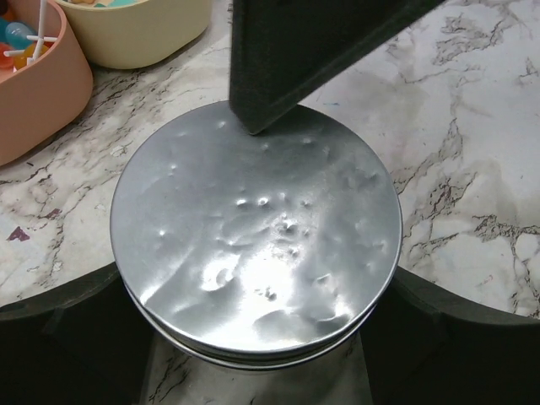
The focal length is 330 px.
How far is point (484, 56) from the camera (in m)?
0.238
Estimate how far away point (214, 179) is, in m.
0.096
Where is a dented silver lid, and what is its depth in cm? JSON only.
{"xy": [257, 245], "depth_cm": 8.7}
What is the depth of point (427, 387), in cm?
7.4
